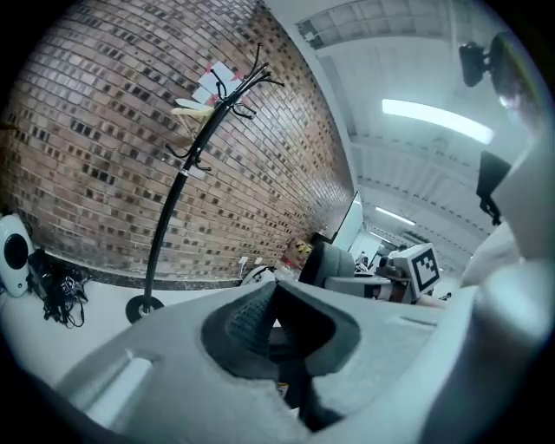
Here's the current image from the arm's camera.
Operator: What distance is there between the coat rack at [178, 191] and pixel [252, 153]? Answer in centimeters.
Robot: Around 64.2 centimeters
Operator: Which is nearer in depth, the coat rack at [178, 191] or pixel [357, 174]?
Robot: The coat rack at [178, 191]
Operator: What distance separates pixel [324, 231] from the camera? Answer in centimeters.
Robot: Around 264.9 centimeters
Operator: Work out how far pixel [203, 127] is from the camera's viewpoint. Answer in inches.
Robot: Around 20.9 inches
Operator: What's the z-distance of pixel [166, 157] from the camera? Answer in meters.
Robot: Around 0.572 meters
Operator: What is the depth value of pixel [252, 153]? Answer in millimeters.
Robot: Around 948 millimeters
